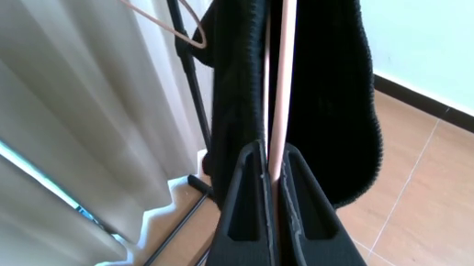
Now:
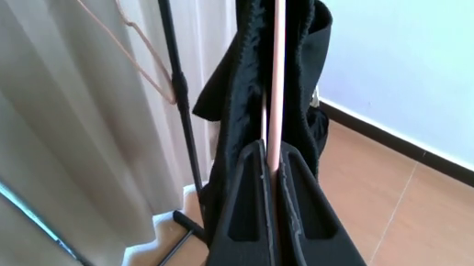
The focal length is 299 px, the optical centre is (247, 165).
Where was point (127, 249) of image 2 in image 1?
[145, 212]
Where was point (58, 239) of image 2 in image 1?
[78, 205]
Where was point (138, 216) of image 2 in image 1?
[153, 180]
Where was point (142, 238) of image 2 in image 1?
[159, 203]
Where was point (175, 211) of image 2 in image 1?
[190, 175]
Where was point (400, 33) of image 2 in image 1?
out of view
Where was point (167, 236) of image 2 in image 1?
[183, 200]
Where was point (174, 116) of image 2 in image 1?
[183, 79]
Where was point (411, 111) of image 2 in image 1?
[435, 64]
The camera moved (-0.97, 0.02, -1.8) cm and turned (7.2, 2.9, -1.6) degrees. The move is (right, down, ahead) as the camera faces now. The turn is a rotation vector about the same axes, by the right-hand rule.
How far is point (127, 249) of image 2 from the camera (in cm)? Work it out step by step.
In image 1: (145, 212)
Lens distortion: small
Corrected for the turn = (145, 212) rotated by (-7.2, -2.9, 1.6) degrees = (123, 250)
Parallax in x = 123 − 127 = -4 px, too small to triangulate
Depth ≈ 123.2 cm
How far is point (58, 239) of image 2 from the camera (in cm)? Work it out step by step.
In image 1: (78, 205)
Lens distortion: small
Corrected for the turn = (78, 205) rotated by (-7.2, -2.9, 1.6) degrees = (51, 241)
Parallax in x = 51 − 58 = -7 px, too small to triangulate
Depth ≈ 85.2 cm
